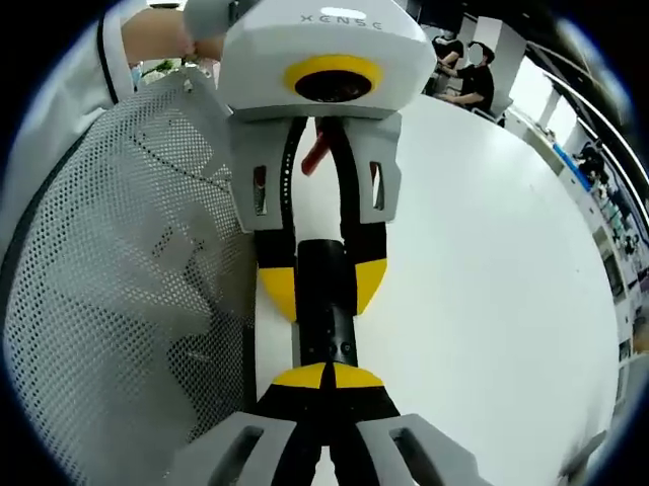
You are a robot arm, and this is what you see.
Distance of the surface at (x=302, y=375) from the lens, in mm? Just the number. 90
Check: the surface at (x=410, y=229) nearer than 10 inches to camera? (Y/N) Y.
